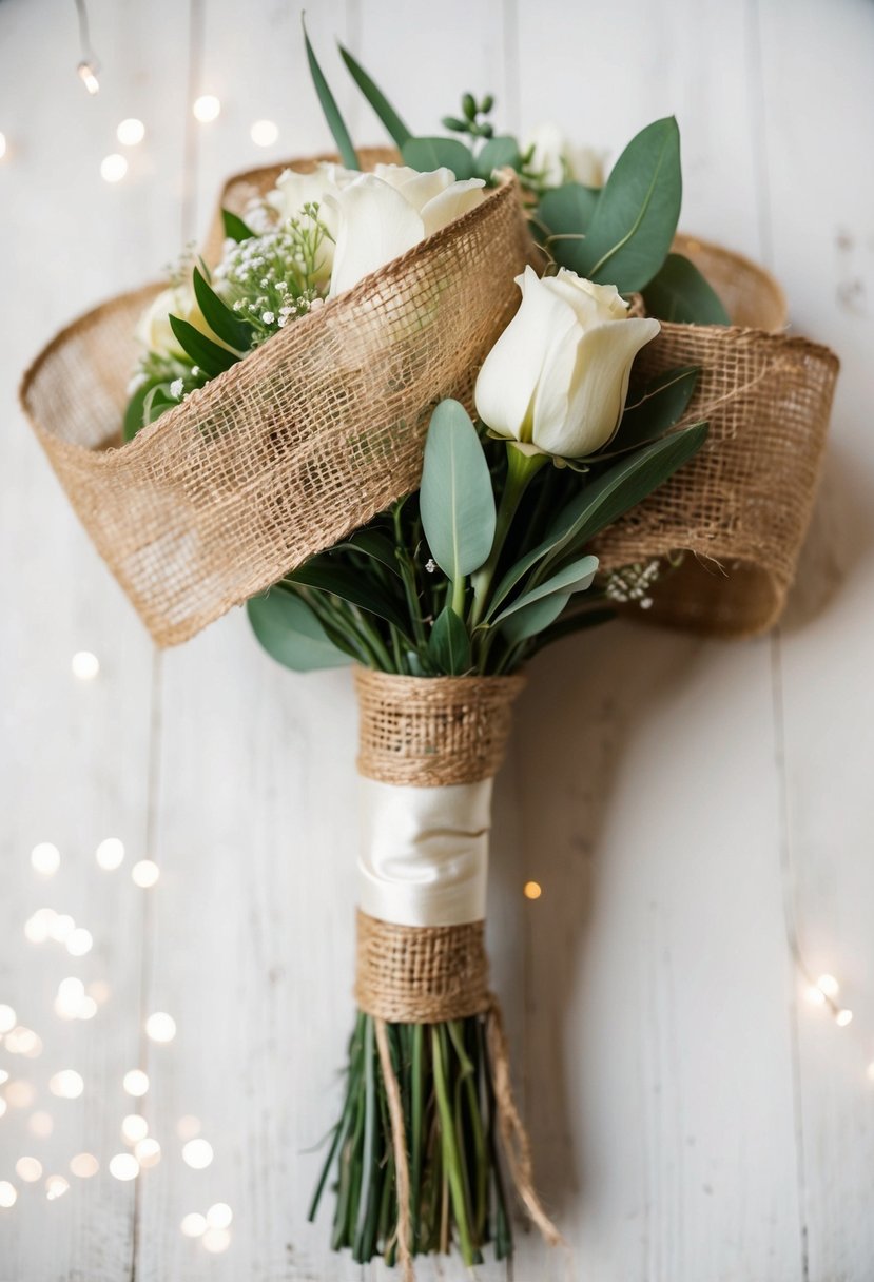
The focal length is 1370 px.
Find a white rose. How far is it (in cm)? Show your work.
Pixel: (560, 367)
Opposite edges: (524, 451), (599, 285)
Size in the image = sqrt((599 - 524)^2 + (451 - 285)^2) = 182 px
Physical size ≈ 6.0 cm
Depth = focal length * physical size / size in the image = 1370 * 6.0 / 182 = 45.2 cm
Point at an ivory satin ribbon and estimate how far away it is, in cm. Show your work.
Pixel: (424, 853)
Opposite edges: (415, 925), (432, 789)
Size in the image = sqrt((432 - 415)^2 + (925 - 789)^2) = 137 px
Physical size ≈ 5.2 cm
Depth = focal length * physical size / size in the image = 1370 * 5.2 / 137 = 52.0 cm
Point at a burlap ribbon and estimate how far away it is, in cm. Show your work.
Pixel: (374, 426)
Opposite edges: (41, 439), (822, 426)
Size in the image = sqrt((822 - 41)^2 + (439 - 426)^2) = 781 px
Physical size ≈ 28.4 cm
Depth = focal length * physical size / size in the image = 1370 * 28.4 / 781 = 49.8 cm
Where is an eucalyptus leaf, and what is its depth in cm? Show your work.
Pixel: (457, 493)
Opposite edges: (449, 401), (462, 579)
Size in the image = sqrt((462 - 449)^2 + (579 - 401)^2) = 178 px
Physical size ≈ 6.0 cm
Depth = focal length * physical size / size in the image = 1370 * 6.0 / 178 = 46.2 cm
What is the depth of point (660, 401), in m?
0.494
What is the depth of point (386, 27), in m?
0.621
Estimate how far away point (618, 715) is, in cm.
58.7
